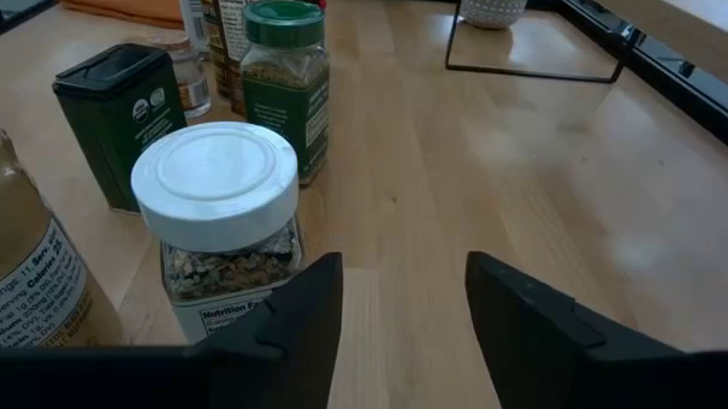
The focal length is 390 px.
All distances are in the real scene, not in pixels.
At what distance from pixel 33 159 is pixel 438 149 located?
293mm

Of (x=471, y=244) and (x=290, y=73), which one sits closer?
(x=290, y=73)

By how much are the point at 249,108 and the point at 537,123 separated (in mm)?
266

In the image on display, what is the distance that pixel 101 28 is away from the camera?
1.457 feet

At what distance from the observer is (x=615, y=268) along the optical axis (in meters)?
0.24

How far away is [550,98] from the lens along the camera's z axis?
407 millimetres

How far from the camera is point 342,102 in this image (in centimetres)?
36.0

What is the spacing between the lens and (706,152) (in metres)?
0.35

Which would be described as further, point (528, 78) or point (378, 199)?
point (528, 78)

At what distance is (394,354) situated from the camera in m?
0.19

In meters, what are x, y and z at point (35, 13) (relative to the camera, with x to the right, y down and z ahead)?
(-0.388, -0.225, 0.459)

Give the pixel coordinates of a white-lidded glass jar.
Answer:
(219, 219)

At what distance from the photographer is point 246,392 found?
0.04m

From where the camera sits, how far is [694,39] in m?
0.13

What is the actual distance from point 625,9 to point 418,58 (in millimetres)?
316

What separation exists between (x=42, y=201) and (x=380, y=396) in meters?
0.14

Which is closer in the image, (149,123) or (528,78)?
(149,123)

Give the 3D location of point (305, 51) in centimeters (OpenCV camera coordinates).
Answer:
(-3.3, -8.6, 21.7)
